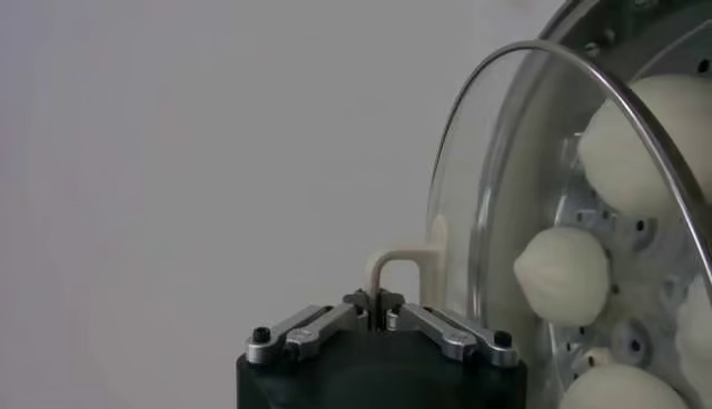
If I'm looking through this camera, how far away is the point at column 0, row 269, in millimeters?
It's roughly 456 millimeters from the lens.
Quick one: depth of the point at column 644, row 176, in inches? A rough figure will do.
7 inches or so.
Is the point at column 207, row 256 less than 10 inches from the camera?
No.
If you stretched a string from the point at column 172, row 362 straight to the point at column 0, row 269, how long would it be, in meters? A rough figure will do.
I get 0.24 meters.
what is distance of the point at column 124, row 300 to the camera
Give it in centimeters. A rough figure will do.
Estimated at 50 centimeters.
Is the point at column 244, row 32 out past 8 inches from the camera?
Yes.
